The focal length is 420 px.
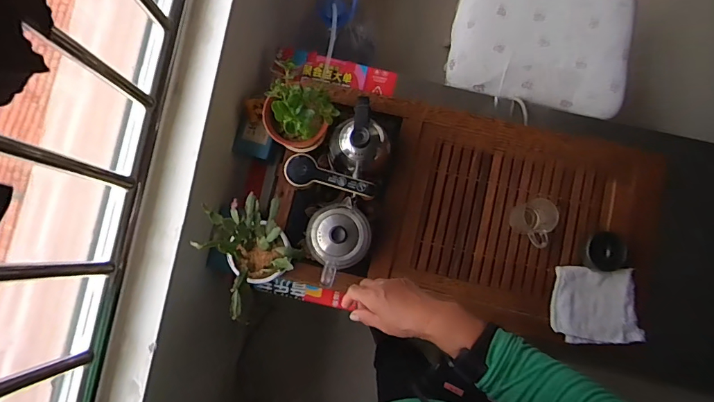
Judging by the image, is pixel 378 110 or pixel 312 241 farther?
pixel 378 110

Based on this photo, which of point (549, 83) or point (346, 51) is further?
point (346, 51)

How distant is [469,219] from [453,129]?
0.678 feet

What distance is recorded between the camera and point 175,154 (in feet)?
2.61

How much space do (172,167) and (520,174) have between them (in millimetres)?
734

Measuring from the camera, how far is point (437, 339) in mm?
508

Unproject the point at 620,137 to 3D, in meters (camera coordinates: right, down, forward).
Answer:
(0.711, -0.171, 1.144)

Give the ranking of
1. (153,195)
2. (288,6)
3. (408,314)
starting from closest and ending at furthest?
(408,314) < (153,195) < (288,6)

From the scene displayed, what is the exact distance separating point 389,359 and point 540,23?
2.935ft

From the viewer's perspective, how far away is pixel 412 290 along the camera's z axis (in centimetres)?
55.4

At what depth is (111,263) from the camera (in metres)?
0.62

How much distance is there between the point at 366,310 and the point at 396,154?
456 mm

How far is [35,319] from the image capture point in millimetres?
716

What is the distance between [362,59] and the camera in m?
1.19

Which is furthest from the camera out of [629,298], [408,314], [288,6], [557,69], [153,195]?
[288,6]

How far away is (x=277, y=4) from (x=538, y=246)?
0.88 metres

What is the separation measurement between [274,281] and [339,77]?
0.52 meters

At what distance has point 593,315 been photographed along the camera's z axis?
905 mm

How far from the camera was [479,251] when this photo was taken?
0.94m

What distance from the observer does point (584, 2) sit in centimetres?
104.9

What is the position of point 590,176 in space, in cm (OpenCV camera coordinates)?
(52.5, -5.5, 95.0)

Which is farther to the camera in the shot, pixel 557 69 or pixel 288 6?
pixel 288 6

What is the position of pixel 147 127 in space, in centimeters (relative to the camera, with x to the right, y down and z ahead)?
(-32.6, -11.4, 66.1)
